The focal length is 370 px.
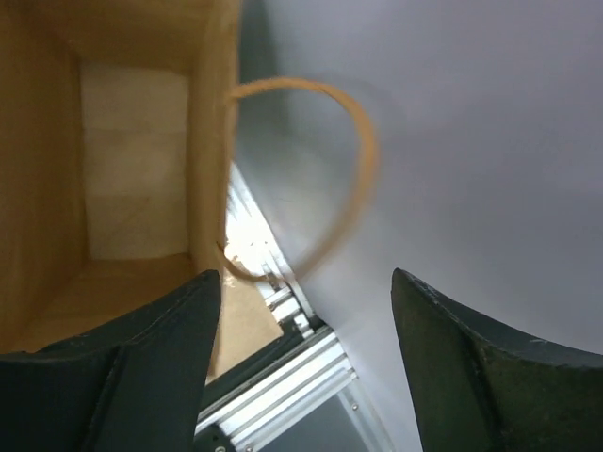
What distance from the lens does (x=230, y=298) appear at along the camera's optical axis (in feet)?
1.556

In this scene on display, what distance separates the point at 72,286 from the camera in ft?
1.034

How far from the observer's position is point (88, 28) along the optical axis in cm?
28.3

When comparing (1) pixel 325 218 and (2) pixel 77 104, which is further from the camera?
(2) pixel 77 104

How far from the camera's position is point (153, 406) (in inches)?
3.25

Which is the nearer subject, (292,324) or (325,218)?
(325,218)

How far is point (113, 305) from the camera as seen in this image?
0.288m

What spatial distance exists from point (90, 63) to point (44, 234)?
0.194 metres

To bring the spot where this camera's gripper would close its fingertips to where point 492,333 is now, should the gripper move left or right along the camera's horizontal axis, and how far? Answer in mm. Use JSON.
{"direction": "right", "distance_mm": 42}

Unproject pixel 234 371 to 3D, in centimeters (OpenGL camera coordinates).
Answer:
(-10.0, -18.6, -49.2)

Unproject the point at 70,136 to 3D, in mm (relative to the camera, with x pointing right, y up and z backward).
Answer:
(-212, 85, -325)

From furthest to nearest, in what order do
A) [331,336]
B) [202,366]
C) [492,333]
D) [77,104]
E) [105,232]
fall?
[331,336] → [105,232] → [77,104] → [202,366] → [492,333]

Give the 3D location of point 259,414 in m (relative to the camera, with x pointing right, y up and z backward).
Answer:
(-0.068, -0.253, -0.509)

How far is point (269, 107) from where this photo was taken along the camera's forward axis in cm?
27.3

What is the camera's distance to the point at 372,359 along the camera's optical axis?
413 millimetres

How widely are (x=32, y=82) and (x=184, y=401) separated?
24.7 cm

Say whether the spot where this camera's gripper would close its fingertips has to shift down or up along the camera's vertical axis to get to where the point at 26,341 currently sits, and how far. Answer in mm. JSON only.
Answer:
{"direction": "down", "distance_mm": 46}

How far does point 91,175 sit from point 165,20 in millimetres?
199

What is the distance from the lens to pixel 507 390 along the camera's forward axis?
0.200ft

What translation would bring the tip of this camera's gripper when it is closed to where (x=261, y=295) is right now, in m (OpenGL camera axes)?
(-0.061, -0.066, -0.341)

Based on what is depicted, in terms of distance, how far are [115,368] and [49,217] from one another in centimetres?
25.6

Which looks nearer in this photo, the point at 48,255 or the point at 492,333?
the point at 492,333

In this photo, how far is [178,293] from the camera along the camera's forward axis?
11.3 centimetres

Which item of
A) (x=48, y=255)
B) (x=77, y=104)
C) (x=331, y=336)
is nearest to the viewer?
(x=48, y=255)

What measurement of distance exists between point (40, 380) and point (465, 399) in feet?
0.249

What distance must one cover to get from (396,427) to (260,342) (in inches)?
9.00

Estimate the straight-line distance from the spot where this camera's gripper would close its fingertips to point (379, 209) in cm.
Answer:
8.0
